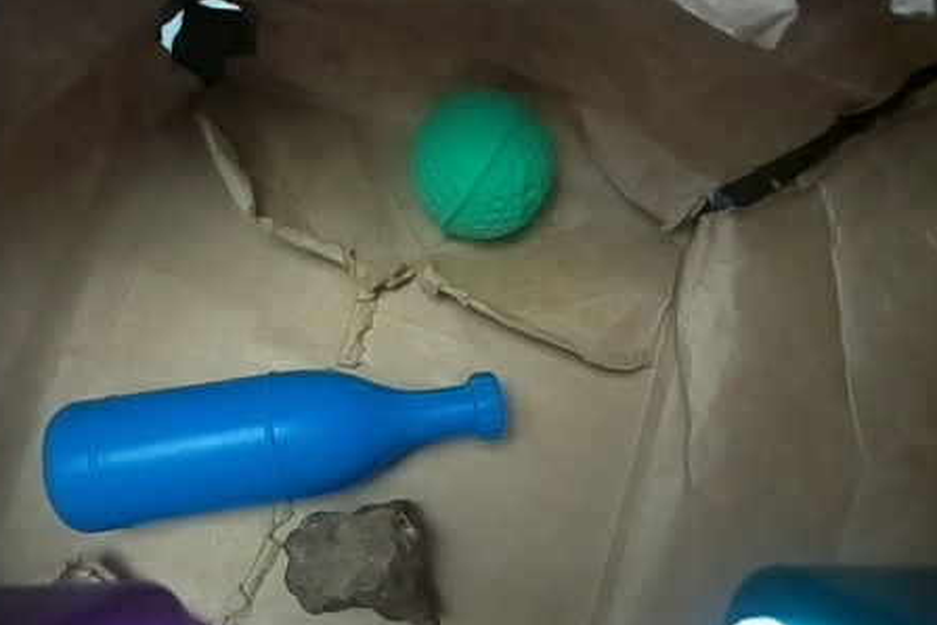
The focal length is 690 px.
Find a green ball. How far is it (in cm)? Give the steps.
Pixel: (481, 166)
Endpoints: (482, 91), (482, 238)
Span in pixels = 238 − 91 = 147 px
Actual span ≈ 3.8 cm
Depth = focal length × actual span / span in pixels = 690 × 3.8 / 147 = 17.8 cm
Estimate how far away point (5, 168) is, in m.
0.16
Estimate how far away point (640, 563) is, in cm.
19.0
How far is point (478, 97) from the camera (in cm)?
17.9
